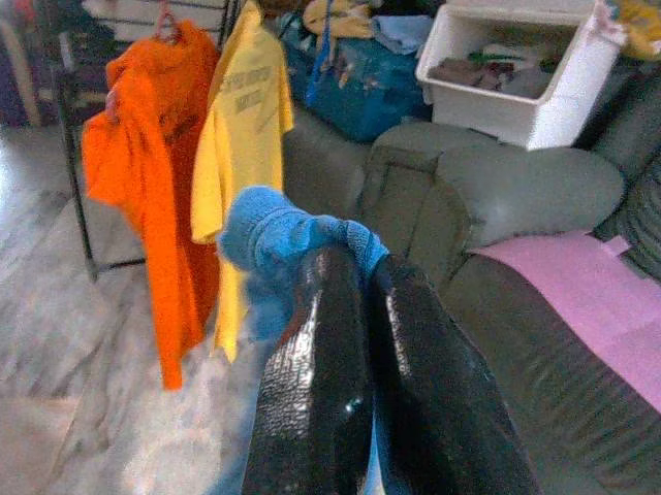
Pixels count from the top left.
What's the spatial distance between the orange shirt at pixel (146, 154) and the surface at (7, 275)?
approx. 75.2 centimeters
Camera-to-orange shirt at pixel (146, 154) range?
approx. 60.8 centimeters
Depth of the surface at (603, 241) from the viewer?
approx. 99.4 centimeters
Tell me whether the surface at (599, 419) is closer to the camera than the surface at (296, 261).
no
Which is further into the scene, the surface at (437, 89) or the surface at (107, 153)?
the surface at (437, 89)
At what distance from the camera does the surface at (7, 275) appear?
approx. 106.6 centimeters
Is the surface at (106, 439) nearer than 100 centimeters to the camera or not?
yes
The surface at (603, 241) and the surface at (599, 419): distance?
approx. 49.6 centimeters
